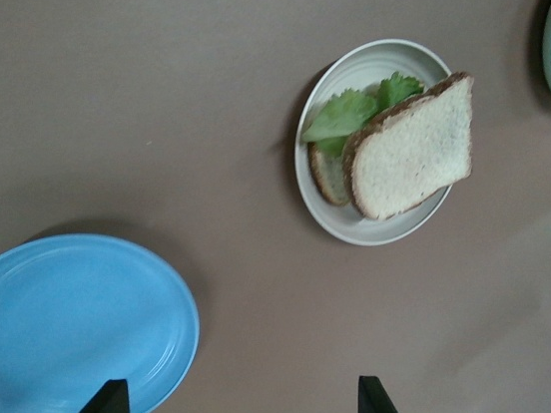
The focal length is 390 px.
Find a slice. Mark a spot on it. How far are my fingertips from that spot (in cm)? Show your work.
Where the fingertips would meet: at (246, 384), depth ≈ 16.4 cm
Slice: at (412, 150), depth ≈ 35.1 cm
Ahead = object depth - fingertip depth = 35.1 - 16.4 = 18.7 cm
Right of the fingertips ≈ 14.0 cm
Down from the fingertips ≈ -14.3 cm
Straight-line distance = √(ahead² + right² + down²) = √(18.7² + 14.0² + (-14.3)²) = 27.4 cm
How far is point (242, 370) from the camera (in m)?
0.43
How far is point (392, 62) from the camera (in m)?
0.38
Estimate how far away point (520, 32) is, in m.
0.43
